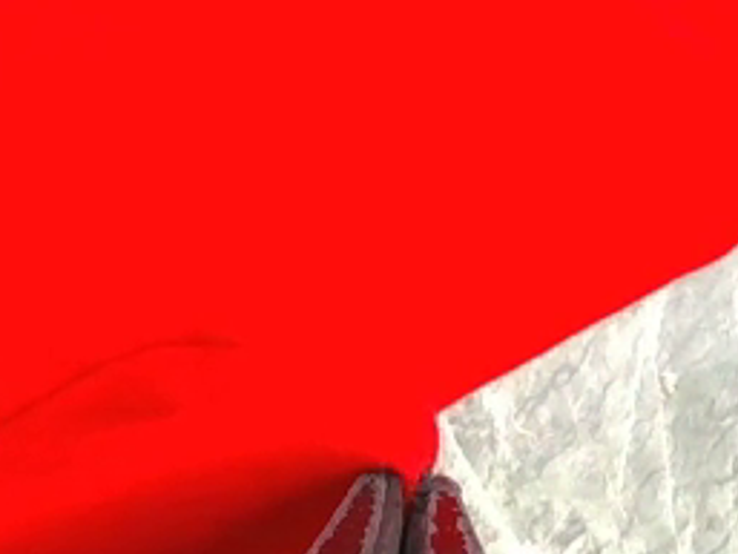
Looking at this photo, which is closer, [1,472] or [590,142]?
[1,472]

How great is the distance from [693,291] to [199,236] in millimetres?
193

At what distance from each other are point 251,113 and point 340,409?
0.076 metres

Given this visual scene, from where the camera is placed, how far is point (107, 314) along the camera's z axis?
25.6 centimetres

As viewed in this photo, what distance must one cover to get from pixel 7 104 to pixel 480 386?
0.147 m

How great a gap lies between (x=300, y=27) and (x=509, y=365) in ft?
0.365

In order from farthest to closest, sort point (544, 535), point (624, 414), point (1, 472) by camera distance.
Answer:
1. point (624, 414)
2. point (544, 535)
3. point (1, 472)

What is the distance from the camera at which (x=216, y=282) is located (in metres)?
0.272

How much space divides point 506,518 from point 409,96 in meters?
0.123

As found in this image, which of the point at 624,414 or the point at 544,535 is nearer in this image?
the point at 544,535

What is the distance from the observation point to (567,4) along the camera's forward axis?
341mm

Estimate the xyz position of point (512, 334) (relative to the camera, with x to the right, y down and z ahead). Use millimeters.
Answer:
(42, 17, 324)

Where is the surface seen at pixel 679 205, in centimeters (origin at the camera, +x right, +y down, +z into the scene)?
(10.2, -2.3, 36.6)

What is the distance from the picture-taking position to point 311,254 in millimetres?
288

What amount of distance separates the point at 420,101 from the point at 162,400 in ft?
0.374

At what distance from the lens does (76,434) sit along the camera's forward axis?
237 millimetres

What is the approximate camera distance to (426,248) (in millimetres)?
307

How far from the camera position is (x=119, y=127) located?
10.35 inches

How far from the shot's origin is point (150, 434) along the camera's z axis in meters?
0.241

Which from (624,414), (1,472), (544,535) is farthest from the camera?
(624,414)

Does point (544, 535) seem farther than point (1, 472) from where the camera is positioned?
Yes

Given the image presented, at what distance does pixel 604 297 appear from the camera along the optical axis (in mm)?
348

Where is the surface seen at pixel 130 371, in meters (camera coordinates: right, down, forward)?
(-0.052, 0.021, 0.253)
